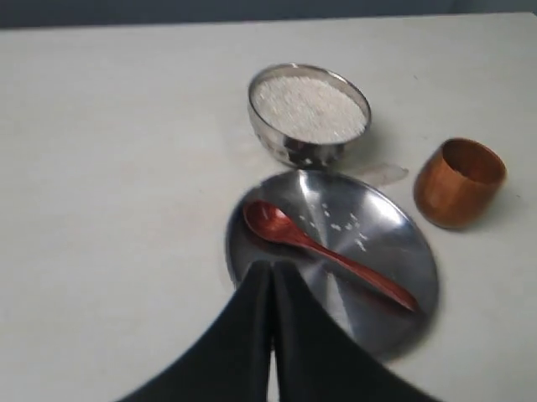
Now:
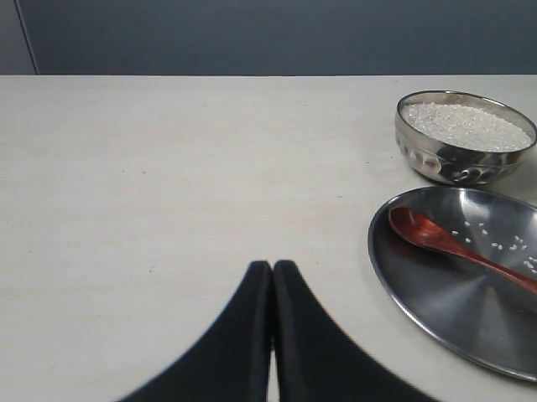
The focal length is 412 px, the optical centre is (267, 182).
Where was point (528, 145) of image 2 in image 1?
[362, 128]
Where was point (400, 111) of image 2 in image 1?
[252, 96]
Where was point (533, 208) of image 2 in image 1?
[365, 186]
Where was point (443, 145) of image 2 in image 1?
[288, 138]
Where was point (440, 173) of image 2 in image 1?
[290, 160]
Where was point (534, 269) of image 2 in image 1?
[363, 246]
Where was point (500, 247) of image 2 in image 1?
[338, 228]
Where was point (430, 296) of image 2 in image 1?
hidden
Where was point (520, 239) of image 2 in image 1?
[354, 217]
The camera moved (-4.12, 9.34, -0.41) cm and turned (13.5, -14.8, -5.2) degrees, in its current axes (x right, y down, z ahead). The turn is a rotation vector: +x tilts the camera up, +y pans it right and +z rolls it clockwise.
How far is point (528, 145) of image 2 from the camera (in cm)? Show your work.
Match in image 1: (362, 128)
Lens distortion: small
Without the rotation = (362, 128) rotated by (-13.5, 14.8, 5.2) degrees = (485, 240)
Disparity in y = 240 - 145 = 95 px
Pixels from centre = 240 - 182 = 58 px
Depth = (focal length × move down - pixels from centre × move ahead) / disparity = (412 × 9.34 - 58 × (-0.41)) / 95 = (3848.08 - (-23.78)) / 95 = 3871.86 / 95 = 40.8 cm
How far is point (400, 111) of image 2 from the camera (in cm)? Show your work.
Match in image 1: (252, 96)
Lens distortion: small
Without the rotation = (252, 96) rotated by (-13.5, 14.8, 5.2) degrees = (363, 198)
Disparity in y = 198 - 111 = 87 px
Pixels from centre = 198 - 182 = 16 px
Depth = (focal length × move down - pixels from centre × move ahead) / disparity = (412 × 9.34 - 16 × (-0.41)) / 87 = (3848.08 - (-6.56)) / 87 = 3854.64 / 87 = 44.3 cm
